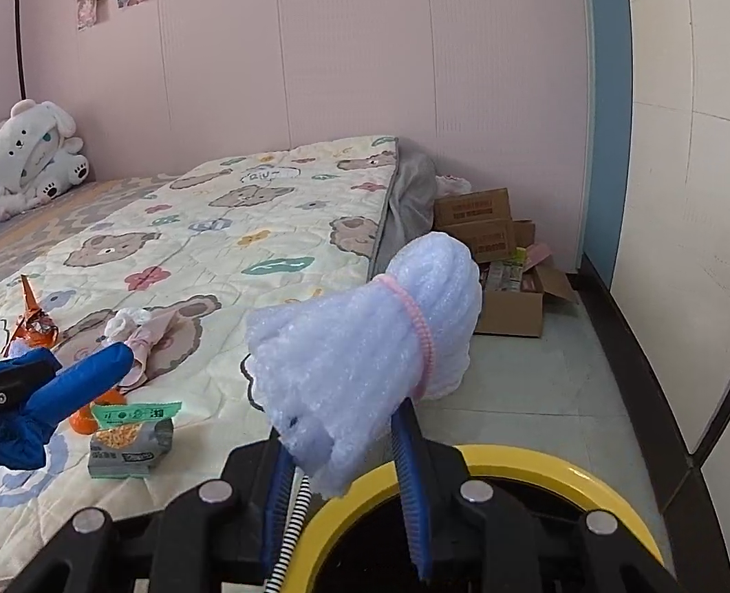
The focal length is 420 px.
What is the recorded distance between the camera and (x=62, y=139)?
171.4 centimetres

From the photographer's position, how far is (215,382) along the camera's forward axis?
1.241ft

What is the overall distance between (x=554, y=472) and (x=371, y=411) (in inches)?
11.02

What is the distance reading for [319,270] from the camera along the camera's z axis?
1.953 ft

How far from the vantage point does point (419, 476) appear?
83 mm

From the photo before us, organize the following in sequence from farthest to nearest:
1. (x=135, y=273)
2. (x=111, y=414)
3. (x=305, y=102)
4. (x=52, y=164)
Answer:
(x=52, y=164) → (x=305, y=102) → (x=135, y=273) → (x=111, y=414)

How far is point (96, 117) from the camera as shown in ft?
5.785

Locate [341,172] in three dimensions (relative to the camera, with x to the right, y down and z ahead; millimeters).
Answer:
(-68, -373, 1233)

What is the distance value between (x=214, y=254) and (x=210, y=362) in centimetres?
34.5

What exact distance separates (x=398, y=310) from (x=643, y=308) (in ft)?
3.787

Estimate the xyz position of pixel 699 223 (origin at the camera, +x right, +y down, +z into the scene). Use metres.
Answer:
(0.715, -0.158, 0.683)

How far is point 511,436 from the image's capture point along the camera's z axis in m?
1.013

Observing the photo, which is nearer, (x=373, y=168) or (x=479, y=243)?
(x=373, y=168)

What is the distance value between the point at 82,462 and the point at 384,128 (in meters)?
1.553

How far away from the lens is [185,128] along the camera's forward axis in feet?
5.646

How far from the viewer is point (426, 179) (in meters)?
1.300

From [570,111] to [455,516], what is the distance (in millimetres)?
1679

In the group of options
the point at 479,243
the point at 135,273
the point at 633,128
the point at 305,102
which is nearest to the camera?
the point at 135,273

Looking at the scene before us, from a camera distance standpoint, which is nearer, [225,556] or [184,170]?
[225,556]

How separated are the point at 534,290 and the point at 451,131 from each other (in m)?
0.681

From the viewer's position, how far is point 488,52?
1336 mm

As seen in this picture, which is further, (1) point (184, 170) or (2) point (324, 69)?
(1) point (184, 170)

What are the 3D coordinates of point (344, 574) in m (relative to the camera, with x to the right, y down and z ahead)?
(-0.015, 0.227, 0.291)
